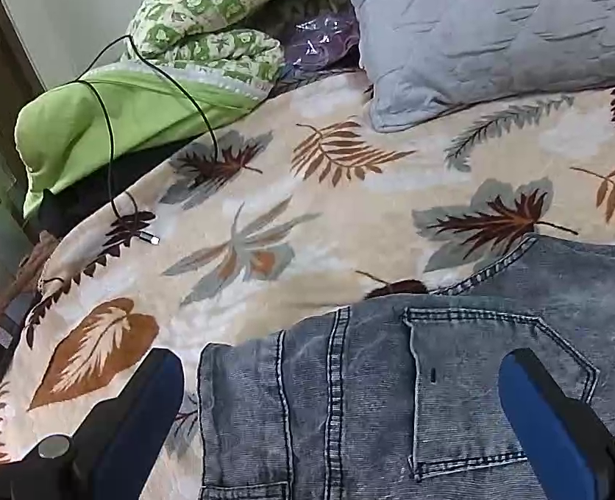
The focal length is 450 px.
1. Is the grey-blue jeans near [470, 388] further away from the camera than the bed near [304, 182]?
No
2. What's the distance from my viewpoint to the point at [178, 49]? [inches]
24.0
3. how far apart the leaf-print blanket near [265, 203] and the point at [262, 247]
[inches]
3.0
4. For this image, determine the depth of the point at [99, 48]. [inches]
40.4
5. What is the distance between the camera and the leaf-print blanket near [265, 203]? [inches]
20.4
